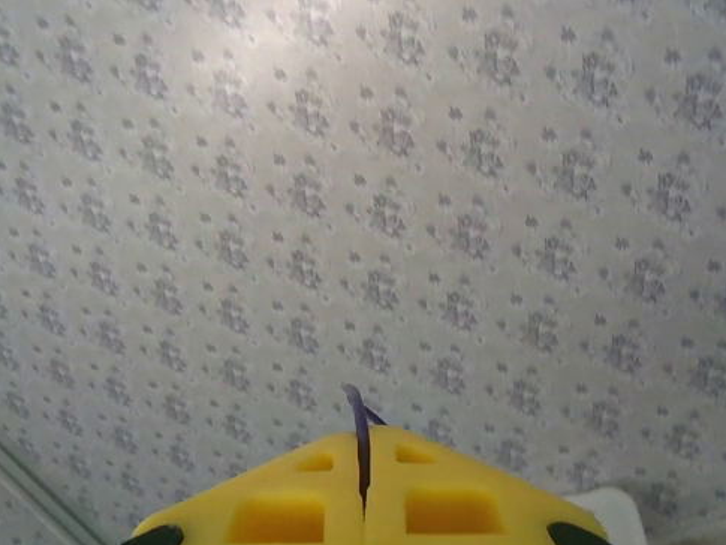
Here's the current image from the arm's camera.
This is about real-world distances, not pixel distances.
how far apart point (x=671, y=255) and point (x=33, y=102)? roughly 0.682 metres
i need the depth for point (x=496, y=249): roughly 0.590 metres
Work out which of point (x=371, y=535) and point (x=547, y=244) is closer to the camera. point (x=371, y=535)
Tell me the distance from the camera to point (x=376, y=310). roughly 0.652 metres
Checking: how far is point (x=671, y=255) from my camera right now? roughly 0.555 metres
